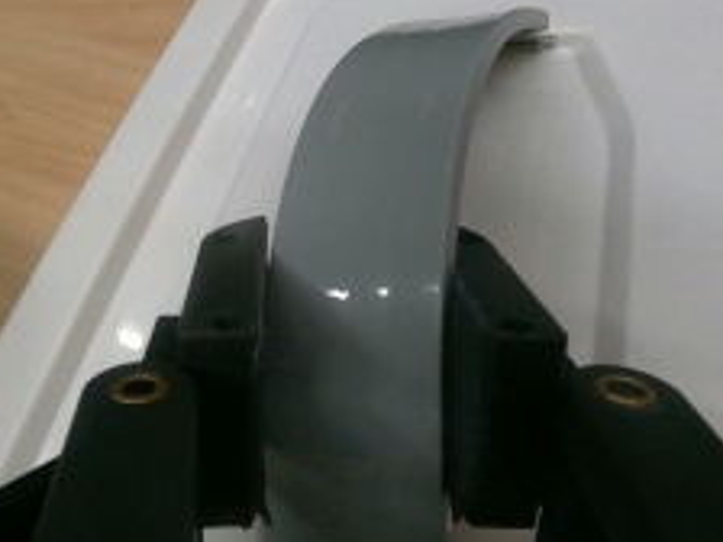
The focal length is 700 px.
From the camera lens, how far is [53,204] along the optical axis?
23.5 centimetres

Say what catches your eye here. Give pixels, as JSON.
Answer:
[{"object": "white lid", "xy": [718, 185]}]

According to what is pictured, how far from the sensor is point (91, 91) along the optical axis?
0.855ft

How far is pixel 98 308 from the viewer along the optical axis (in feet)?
0.592

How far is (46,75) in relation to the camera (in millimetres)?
269

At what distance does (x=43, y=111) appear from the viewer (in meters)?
0.259

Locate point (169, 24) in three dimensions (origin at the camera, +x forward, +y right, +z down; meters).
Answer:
(0.274, -0.078, -0.100)

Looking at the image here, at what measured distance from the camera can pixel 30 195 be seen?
0.780 ft

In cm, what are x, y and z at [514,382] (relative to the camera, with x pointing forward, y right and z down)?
(7.1, 1.5, 1.1)

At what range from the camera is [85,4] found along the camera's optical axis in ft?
0.952

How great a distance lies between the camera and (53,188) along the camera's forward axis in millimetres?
238
